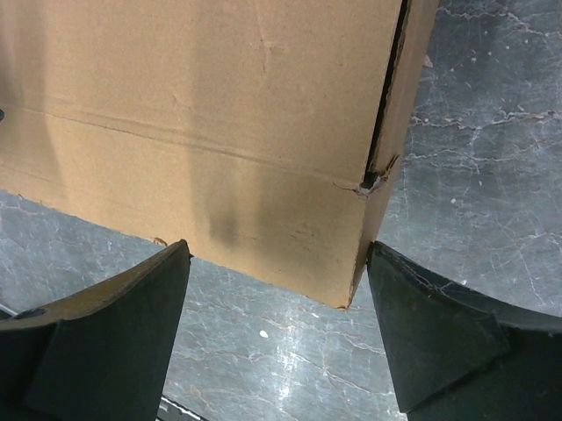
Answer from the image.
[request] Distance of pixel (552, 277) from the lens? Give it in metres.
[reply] That's 0.176m.
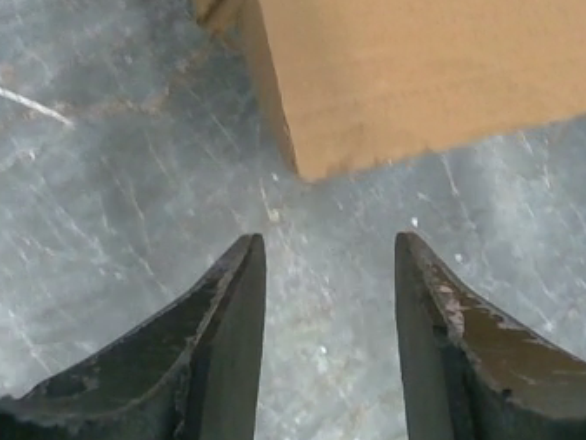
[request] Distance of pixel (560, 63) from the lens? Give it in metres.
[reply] That's 0.219m.
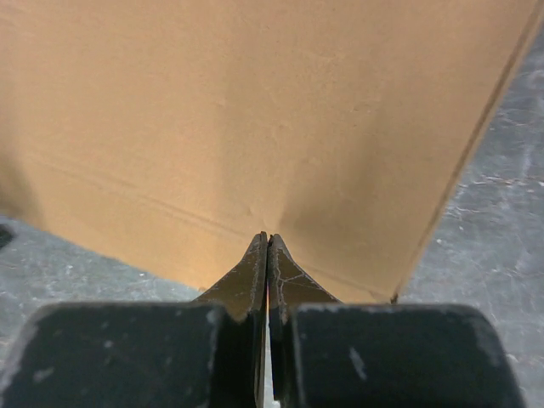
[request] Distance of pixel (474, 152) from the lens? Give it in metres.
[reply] That's 0.200m.
